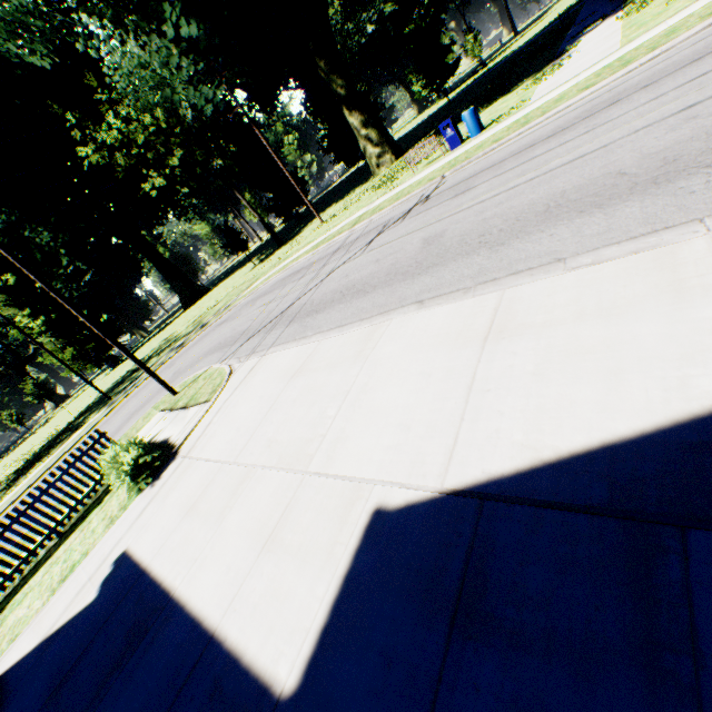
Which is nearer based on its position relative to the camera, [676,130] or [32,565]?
[676,130]

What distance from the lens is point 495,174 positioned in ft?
32.0

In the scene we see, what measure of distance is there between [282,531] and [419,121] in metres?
59.5

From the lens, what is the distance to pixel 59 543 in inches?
345

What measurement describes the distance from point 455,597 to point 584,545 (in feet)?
3.15

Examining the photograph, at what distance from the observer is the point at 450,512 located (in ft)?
10.2

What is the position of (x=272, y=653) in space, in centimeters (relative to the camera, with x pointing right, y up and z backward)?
(-74, -261, -312)

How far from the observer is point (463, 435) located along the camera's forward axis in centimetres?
362

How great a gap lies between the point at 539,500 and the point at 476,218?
691 cm

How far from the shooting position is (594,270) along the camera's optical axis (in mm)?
4277

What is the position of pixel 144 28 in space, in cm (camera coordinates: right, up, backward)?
(-1332, 2059, -2238)

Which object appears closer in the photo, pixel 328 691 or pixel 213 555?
pixel 328 691

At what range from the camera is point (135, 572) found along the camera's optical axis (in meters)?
5.55

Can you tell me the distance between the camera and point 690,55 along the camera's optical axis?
25.2 ft

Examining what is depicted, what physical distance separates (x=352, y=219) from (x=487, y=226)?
12.8 m

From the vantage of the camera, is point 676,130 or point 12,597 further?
point 12,597

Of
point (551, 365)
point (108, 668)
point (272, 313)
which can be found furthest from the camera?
point (272, 313)

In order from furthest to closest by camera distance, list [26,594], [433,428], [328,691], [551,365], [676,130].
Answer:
[26,594]
[676,130]
[433,428]
[551,365]
[328,691]

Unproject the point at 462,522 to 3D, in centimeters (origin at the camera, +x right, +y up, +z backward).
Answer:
(89, -139, -297)

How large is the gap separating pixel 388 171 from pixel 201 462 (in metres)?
24.8

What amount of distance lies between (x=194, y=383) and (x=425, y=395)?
10.4 m

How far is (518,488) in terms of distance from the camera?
2889 millimetres

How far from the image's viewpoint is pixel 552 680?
1.98 metres
